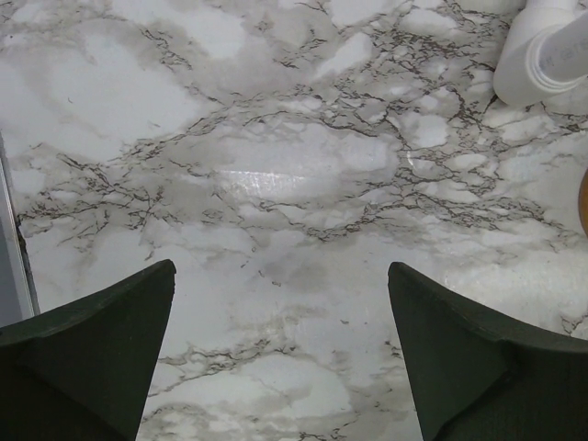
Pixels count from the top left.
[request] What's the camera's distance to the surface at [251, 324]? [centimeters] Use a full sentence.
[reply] The distance from the camera to the surface at [251, 324] is 25.3 centimeters.
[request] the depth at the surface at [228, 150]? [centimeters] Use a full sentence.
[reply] By my estimate, the surface at [228, 150] is 24.2 centimeters from the camera.
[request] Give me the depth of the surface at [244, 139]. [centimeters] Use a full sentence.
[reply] The image puts the surface at [244, 139] at a depth of 24.1 centimeters.
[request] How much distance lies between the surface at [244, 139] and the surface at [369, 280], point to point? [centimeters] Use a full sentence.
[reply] From the surface at [244, 139] to the surface at [369, 280] it is 12.7 centimeters.
